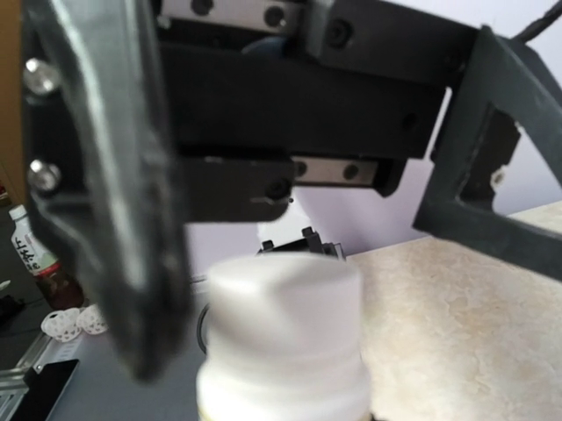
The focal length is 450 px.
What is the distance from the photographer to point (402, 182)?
72.4 centimetres

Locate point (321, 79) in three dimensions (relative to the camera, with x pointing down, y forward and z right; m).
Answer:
(-0.035, 0.117, 0.012)

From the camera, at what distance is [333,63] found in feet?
0.360

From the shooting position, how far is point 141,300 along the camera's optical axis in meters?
0.039

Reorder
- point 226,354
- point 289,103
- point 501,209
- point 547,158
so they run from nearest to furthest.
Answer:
point 226,354 < point 547,158 < point 289,103 < point 501,209

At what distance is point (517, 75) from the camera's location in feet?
0.345

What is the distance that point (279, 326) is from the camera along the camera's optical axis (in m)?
0.068

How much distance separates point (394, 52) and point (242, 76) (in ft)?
0.134

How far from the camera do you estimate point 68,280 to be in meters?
0.829

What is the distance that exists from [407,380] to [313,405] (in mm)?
440

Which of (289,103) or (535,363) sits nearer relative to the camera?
(289,103)

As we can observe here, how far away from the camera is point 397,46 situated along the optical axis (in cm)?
11.2

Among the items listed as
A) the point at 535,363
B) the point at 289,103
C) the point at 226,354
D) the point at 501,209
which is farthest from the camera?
the point at 501,209

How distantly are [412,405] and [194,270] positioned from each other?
47.2 centimetres

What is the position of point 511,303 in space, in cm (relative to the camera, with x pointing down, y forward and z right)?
(11.4, 50.5, 28.7)

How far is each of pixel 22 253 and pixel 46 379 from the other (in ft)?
0.859

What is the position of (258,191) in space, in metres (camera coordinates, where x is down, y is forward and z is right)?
(-0.005, 0.121, -0.005)

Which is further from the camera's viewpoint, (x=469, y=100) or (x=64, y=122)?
(x=469, y=100)

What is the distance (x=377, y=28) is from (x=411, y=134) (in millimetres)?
41

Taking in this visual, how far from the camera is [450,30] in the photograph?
0.377 feet

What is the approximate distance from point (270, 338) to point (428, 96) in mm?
97

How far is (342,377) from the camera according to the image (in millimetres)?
71

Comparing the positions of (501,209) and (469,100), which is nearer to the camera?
(469,100)
